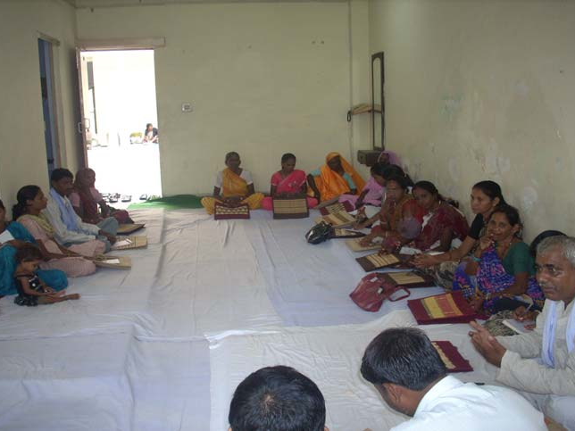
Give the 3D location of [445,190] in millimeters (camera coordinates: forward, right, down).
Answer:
(6044, 1624, -256)

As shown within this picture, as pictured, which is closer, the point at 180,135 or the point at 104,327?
the point at 104,327

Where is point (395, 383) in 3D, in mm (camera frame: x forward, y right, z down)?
(1823, 335, 519)

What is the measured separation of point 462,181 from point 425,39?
5.90 ft

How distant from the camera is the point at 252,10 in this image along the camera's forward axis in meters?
9.00

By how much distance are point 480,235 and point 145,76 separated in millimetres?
14219

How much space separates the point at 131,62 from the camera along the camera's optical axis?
16778mm

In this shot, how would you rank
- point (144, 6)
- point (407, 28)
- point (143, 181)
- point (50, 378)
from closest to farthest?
point (50, 378) < point (407, 28) < point (144, 6) < point (143, 181)

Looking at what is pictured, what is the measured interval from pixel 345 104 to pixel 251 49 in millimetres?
1698

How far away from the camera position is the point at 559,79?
12.9 feet

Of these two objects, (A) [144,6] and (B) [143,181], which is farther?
(B) [143,181]

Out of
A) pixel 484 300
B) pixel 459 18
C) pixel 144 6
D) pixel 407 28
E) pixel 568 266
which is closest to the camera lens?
pixel 568 266

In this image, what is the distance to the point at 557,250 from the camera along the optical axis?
2.49 meters

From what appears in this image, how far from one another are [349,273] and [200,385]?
7.12ft

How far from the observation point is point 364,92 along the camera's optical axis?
9.09m

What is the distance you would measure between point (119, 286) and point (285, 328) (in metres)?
1.65

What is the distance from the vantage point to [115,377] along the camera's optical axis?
3.26m

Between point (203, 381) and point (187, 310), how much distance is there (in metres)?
1.09

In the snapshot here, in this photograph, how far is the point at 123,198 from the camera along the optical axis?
9139 mm

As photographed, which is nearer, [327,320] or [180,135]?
[327,320]

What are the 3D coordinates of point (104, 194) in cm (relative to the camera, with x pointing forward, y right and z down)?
(939, -291, -33)

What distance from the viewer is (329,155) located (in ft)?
27.6

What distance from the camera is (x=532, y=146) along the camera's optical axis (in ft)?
14.2
